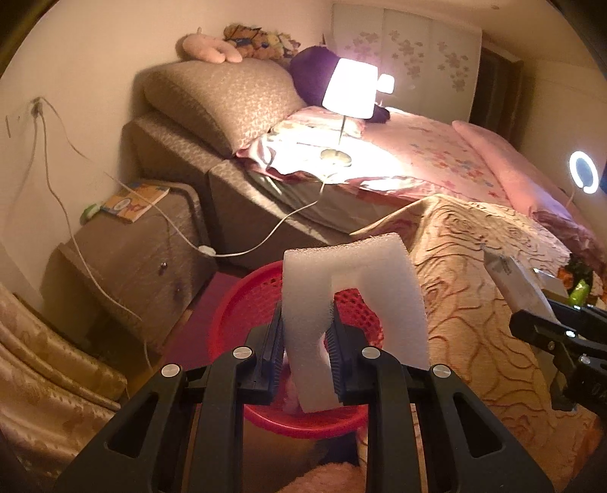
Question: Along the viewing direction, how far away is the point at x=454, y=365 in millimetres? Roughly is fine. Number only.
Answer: 141

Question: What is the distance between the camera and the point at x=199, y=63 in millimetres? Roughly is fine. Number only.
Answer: 652

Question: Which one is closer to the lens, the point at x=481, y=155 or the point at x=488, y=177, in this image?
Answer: point at x=488, y=177

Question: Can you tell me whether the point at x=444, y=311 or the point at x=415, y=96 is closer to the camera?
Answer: point at x=444, y=311

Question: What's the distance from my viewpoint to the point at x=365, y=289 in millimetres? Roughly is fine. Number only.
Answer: 103

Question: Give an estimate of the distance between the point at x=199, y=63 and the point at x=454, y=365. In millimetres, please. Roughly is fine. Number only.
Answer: 1142

